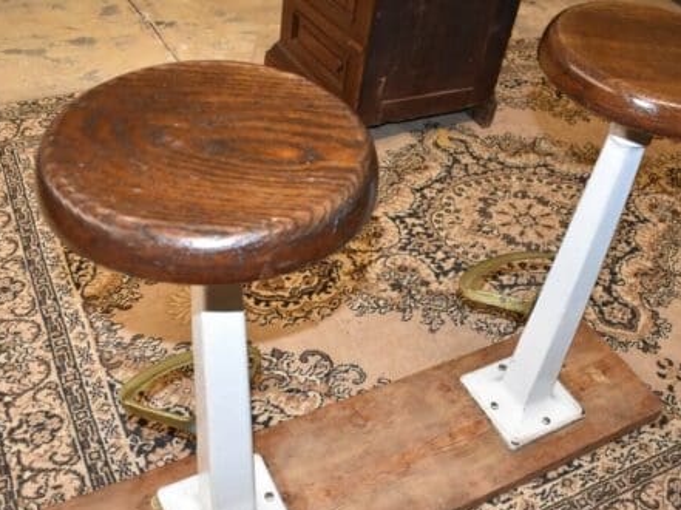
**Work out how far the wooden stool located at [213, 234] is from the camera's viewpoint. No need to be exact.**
1.1 metres

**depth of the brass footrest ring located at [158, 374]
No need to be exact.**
1.7 metres

